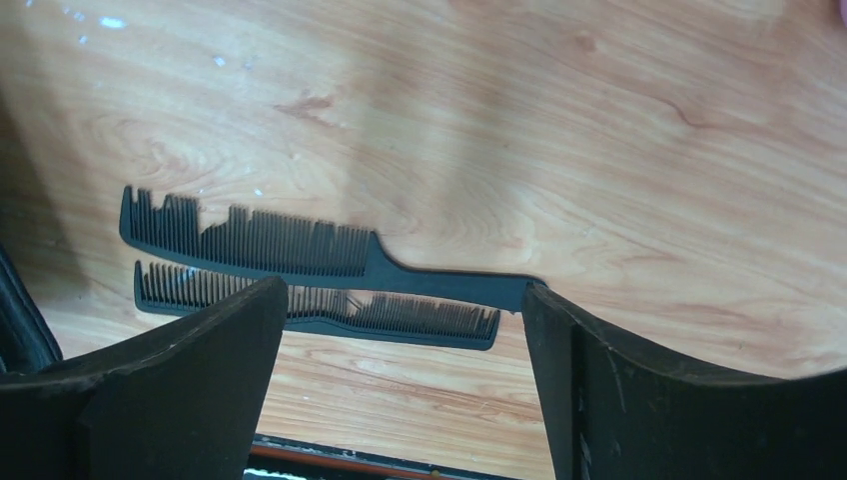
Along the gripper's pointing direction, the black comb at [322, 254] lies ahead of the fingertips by 4.3cm.
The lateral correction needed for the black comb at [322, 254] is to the left.
